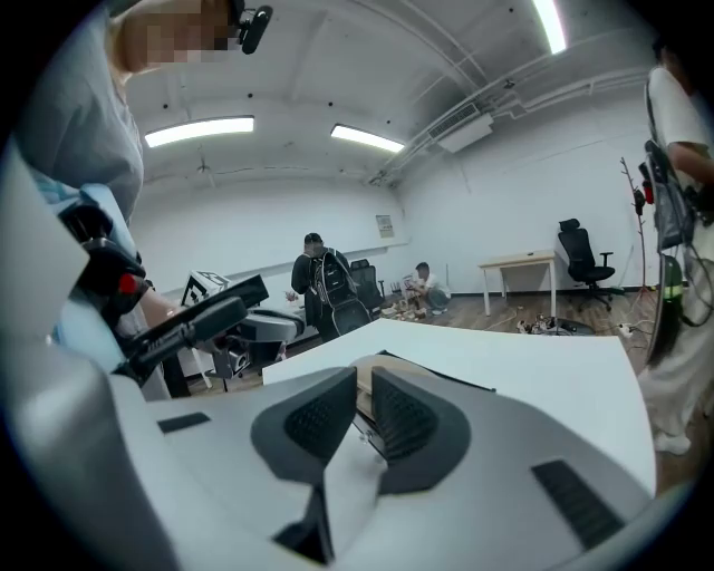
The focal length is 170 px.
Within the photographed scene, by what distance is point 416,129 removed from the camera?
2367mm

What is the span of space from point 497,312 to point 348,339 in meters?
2.401

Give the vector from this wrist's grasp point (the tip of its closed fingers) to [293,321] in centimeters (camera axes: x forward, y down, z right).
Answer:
(9.9, -0.4, -8.0)

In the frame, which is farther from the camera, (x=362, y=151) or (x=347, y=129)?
(x=362, y=151)

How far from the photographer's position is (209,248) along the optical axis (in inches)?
82.22

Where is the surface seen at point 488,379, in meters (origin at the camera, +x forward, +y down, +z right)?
(0.280, 0.204, 0.267)

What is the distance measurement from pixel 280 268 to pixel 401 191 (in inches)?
134.78

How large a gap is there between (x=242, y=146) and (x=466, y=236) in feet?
13.598

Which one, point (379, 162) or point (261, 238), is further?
point (379, 162)

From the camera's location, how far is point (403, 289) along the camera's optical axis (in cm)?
388.7

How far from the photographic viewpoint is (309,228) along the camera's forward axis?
2.949 m

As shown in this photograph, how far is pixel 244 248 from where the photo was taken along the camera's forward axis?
238.6 cm

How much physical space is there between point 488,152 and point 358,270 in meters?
3.195

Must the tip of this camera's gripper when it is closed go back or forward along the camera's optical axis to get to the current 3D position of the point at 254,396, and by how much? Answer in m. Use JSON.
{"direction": "back", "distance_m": 0.054}

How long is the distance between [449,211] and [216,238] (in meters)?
4.267

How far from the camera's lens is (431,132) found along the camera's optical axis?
1994 mm

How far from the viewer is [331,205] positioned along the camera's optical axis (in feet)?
10.432

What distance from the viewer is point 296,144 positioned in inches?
84.24

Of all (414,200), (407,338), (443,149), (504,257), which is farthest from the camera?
(414,200)

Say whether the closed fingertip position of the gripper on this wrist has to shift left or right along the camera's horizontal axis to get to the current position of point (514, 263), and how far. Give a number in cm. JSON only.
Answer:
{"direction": "right", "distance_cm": 181.8}

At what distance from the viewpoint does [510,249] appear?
230.9 centimetres

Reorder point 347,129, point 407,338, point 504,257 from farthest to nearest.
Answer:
1. point 504,257
2. point 347,129
3. point 407,338

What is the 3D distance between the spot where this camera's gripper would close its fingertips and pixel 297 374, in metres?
0.487

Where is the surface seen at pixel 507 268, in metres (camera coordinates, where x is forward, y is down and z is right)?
(2.371, -0.267, 2.491)

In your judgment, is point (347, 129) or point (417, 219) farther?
point (417, 219)

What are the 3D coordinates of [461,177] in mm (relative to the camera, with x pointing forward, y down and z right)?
(2643, -2027, 1897)

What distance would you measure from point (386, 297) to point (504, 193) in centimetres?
304.0
